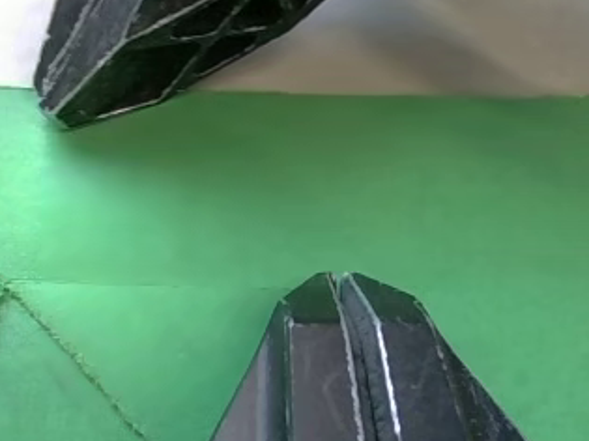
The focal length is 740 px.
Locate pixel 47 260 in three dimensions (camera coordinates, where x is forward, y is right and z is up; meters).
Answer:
(0.097, -0.033, -0.005)

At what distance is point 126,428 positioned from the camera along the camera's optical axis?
0.288 feet

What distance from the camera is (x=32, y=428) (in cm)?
8.5

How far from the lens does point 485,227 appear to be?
0.364ft

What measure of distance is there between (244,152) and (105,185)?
0.02 metres

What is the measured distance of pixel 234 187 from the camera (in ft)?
0.36

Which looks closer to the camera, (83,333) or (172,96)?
(83,333)

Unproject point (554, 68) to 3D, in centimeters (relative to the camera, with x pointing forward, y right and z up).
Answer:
(13.4, 4.7, 2.7)

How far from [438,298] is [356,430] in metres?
0.04

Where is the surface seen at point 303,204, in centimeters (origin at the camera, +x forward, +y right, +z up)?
(11.0, 0.1, 0.2)

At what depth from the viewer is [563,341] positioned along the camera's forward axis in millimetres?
101

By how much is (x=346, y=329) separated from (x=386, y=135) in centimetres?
5.2

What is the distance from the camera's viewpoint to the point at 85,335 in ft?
0.30

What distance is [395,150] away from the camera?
11.8 centimetres

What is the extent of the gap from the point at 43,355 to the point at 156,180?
0.03 meters

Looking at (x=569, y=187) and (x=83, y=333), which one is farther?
(x=569, y=187)

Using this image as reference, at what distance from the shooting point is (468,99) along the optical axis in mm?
128

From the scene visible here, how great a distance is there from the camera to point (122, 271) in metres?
0.10

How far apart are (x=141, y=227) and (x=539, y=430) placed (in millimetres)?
60

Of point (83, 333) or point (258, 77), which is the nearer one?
point (83, 333)

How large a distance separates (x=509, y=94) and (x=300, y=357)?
7.8 cm
